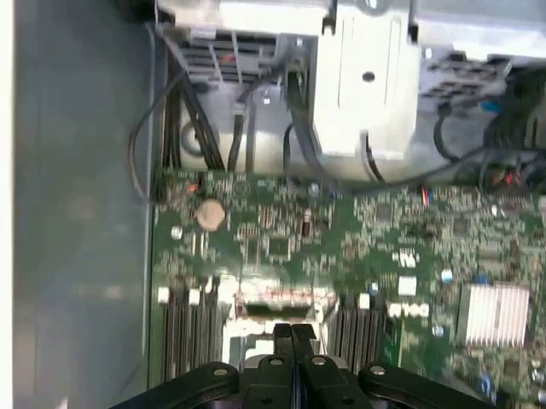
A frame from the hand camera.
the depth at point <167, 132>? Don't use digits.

Twenty-five centimetres.

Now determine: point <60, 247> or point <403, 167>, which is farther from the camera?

Point <403, 167>.

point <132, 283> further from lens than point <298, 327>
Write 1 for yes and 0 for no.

1

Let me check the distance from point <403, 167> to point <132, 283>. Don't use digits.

Twenty-one centimetres.

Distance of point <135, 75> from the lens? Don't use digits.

Twenty centimetres.

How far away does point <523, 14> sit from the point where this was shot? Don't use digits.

Fifteen centimetres.

